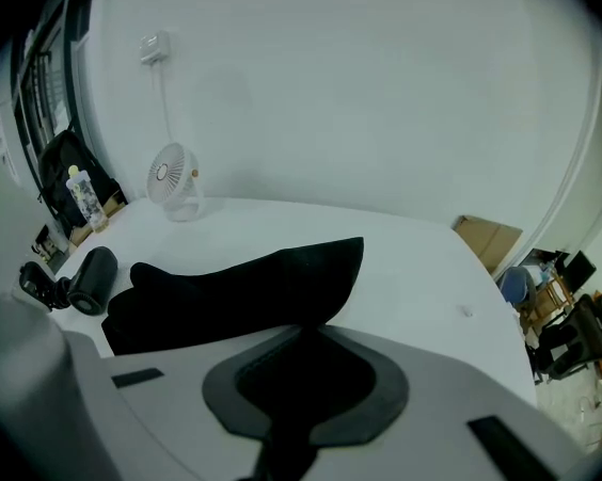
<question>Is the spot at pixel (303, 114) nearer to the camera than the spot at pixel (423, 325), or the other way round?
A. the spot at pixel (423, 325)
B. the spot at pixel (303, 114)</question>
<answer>A. the spot at pixel (423, 325)</answer>
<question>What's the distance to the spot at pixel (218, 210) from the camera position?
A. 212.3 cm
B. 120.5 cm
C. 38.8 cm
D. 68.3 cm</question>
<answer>C. 38.8 cm</answer>
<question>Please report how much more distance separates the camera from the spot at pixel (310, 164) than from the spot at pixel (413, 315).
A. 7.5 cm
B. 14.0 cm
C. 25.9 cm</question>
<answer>C. 25.9 cm</answer>
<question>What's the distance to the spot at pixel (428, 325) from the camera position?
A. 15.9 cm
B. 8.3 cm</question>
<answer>A. 15.9 cm</answer>
